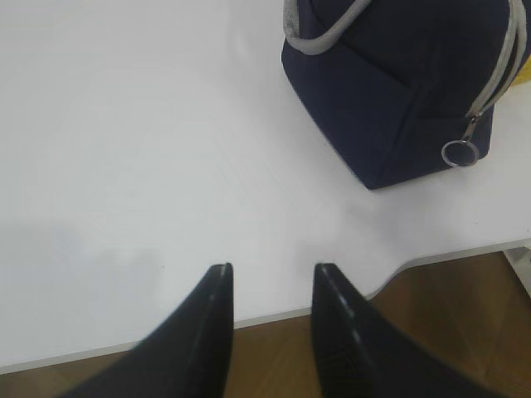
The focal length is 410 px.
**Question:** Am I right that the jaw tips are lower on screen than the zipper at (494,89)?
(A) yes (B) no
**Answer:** (A) yes

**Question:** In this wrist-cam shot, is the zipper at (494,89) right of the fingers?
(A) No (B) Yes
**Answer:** (B) Yes

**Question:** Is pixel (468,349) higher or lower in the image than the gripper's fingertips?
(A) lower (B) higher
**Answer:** (A) lower

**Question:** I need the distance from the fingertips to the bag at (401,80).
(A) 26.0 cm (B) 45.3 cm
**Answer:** (A) 26.0 cm

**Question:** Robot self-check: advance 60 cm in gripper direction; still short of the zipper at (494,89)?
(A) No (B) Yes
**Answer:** (A) No

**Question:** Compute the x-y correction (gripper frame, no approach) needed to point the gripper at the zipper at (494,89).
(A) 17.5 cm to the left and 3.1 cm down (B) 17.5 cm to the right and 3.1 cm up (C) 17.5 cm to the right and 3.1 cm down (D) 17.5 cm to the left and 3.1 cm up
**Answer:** (B) 17.5 cm to the right and 3.1 cm up

